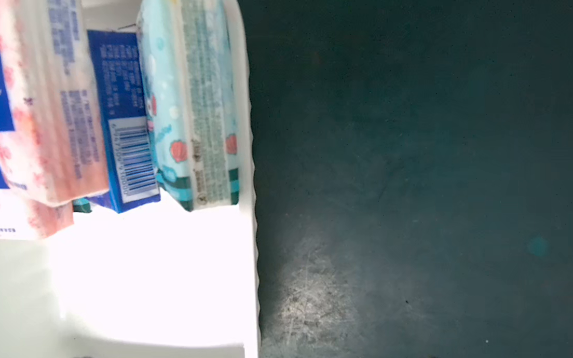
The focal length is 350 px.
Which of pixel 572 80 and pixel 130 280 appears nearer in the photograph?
pixel 572 80

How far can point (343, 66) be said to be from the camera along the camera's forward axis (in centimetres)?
19.7

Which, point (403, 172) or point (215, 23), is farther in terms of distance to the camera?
point (403, 172)

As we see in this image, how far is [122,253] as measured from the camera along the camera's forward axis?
0.219 meters

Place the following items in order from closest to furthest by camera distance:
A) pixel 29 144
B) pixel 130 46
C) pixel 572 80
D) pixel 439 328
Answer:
pixel 29 144
pixel 130 46
pixel 572 80
pixel 439 328

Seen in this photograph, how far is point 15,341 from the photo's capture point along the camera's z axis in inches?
7.36

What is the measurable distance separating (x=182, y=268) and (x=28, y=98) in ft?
0.443

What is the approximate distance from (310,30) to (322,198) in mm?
87

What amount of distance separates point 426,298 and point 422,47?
0.129 m

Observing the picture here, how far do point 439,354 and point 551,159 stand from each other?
116 mm

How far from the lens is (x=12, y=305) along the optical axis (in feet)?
0.617

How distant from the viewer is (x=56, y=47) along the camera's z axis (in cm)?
11.7

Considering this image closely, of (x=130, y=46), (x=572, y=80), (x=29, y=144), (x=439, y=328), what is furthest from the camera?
(x=439, y=328)

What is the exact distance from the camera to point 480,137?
0.198 meters

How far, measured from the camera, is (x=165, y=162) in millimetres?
126

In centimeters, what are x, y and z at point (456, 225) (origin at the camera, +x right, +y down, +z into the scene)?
(9.1, 2.4, 20.4)

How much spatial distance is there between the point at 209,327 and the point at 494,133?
0.638ft

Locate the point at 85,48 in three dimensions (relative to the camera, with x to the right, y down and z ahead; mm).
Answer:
(-77, -47, 126)

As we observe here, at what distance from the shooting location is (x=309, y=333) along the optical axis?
219 mm

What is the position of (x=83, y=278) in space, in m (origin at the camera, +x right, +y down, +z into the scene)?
(-0.141, 0.064, 0.223)

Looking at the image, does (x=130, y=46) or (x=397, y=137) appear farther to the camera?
(x=397, y=137)

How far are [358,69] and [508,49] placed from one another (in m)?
0.072

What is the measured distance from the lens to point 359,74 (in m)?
0.197
